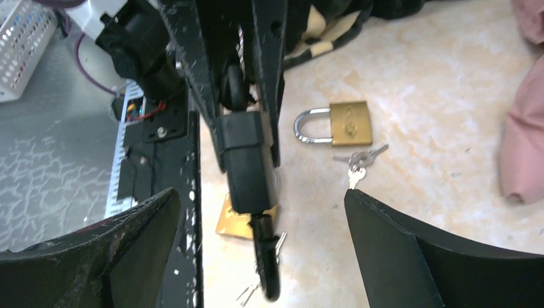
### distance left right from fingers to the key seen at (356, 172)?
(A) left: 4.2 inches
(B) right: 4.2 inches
B

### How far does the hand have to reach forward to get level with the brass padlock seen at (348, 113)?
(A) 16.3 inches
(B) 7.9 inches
B

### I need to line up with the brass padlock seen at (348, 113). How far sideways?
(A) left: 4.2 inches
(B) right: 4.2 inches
B

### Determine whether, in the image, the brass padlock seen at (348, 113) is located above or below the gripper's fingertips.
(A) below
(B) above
B

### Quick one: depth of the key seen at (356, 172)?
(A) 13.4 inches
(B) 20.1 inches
A

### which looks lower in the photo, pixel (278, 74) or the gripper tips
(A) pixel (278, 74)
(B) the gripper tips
B

